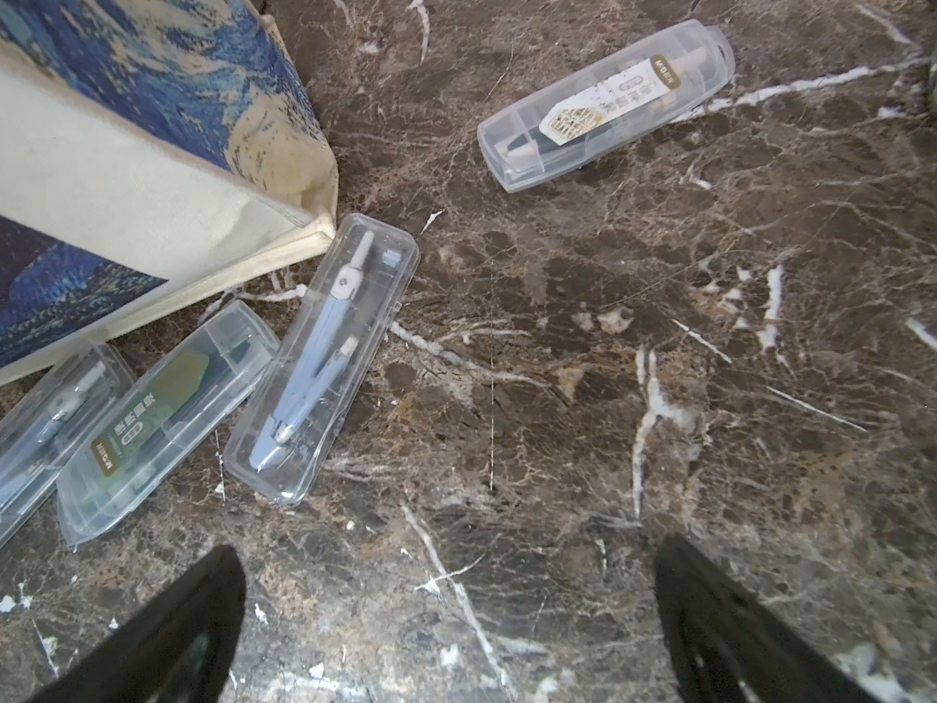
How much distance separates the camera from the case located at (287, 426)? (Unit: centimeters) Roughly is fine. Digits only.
21
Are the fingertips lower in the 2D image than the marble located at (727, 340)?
yes
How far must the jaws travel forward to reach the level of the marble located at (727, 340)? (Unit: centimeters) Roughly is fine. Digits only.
11
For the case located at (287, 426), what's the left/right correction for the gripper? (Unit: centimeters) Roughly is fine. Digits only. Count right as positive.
-8
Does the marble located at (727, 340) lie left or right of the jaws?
right
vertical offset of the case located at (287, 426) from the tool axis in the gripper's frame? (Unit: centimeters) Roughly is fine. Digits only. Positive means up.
-5
